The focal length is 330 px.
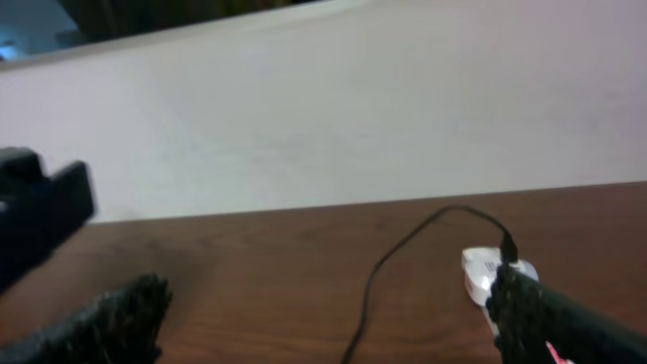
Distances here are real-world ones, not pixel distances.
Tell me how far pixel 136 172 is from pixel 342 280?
514 mm

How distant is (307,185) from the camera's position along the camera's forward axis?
666 millimetres

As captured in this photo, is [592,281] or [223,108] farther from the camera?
[223,108]

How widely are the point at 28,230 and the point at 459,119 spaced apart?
0.600 metres

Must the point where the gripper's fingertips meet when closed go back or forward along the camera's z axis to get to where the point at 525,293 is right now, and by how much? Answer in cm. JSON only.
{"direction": "back", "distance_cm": 1.7}

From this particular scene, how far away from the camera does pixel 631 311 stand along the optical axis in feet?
1.127

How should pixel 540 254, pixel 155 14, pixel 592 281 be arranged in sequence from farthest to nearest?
pixel 155 14 → pixel 540 254 → pixel 592 281

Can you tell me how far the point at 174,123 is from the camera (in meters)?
0.648

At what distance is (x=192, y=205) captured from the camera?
2.361 ft

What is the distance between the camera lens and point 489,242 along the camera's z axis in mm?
485

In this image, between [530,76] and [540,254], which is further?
[530,76]

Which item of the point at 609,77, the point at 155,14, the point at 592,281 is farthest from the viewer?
the point at 155,14

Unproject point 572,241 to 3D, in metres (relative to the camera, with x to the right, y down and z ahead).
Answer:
(0.352, 0.085, 0.453)

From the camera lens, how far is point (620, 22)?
491 mm

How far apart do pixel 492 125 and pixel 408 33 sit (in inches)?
8.58

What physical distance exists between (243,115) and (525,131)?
51.0 centimetres

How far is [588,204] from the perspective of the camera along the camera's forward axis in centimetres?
52.4

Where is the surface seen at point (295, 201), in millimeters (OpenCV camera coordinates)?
(-52, 44, 684)

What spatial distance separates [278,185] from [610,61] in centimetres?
60.0

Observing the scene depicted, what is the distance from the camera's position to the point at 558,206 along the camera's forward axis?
533 mm

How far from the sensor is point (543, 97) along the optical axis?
1.789 ft

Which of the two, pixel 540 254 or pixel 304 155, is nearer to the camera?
pixel 540 254

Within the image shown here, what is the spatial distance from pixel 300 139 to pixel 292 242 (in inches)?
7.65

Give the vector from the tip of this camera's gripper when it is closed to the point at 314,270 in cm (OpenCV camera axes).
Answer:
(-0.8, 10.2, 40.4)

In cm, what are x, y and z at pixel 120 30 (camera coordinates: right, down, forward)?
(-38.8, -29.1, 63.1)

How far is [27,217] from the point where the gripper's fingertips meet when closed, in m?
0.320

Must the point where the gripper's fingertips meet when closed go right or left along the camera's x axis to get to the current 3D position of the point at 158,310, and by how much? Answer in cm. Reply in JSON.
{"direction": "left", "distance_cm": 4.2}
